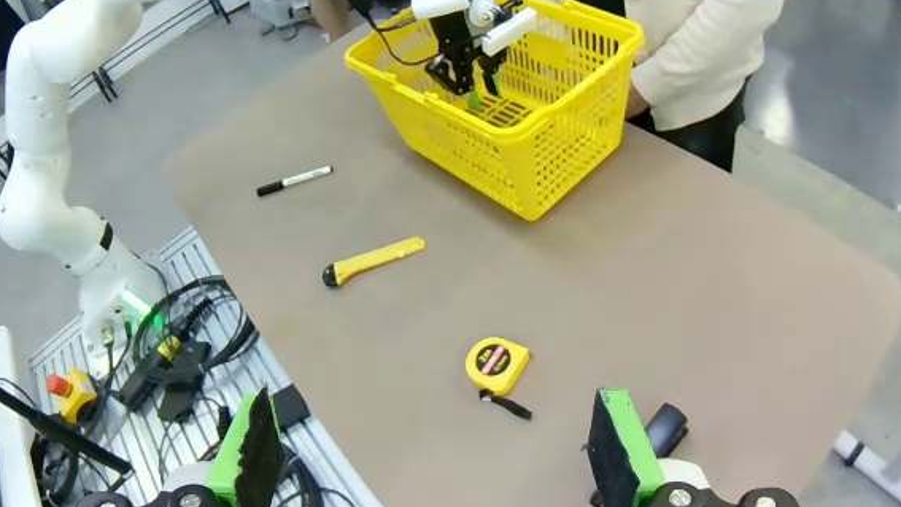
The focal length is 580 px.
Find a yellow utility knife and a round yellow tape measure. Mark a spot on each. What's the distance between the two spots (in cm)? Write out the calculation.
Yellow utility knife: pixel (340, 272), depth ~ 76.5 cm
Round yellow tape measure: pixel (496, 361), depth ~ 60.5 cm
Difference in the image plane ~ 20.7 cm
Depth difference = 76.5 - 60.5 = 16.0 cm
Distance = sqrt(difference in the image plane**2 + depth difference**2) = sqrt(20.7**2 + 16.0**2) = 26.2 cm
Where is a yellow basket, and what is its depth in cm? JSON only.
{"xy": [520, 145], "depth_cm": 60.3}
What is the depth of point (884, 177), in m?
1.60
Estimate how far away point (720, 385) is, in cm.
52.8
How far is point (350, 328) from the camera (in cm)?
71.4
